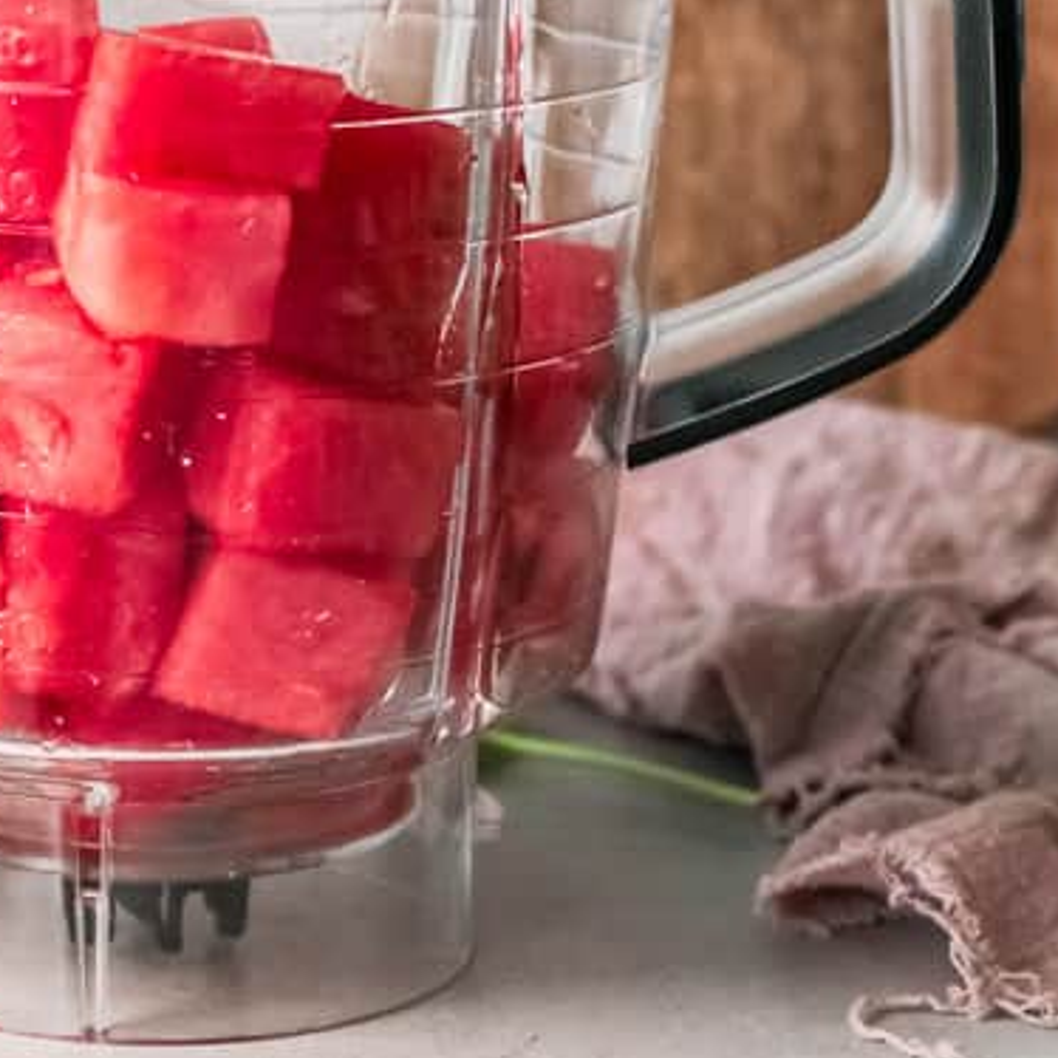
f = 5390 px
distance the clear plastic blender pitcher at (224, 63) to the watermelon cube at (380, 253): 3.6 centimeters
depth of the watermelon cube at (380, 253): 71.9 centimeters
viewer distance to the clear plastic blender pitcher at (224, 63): 70.3 centimeters
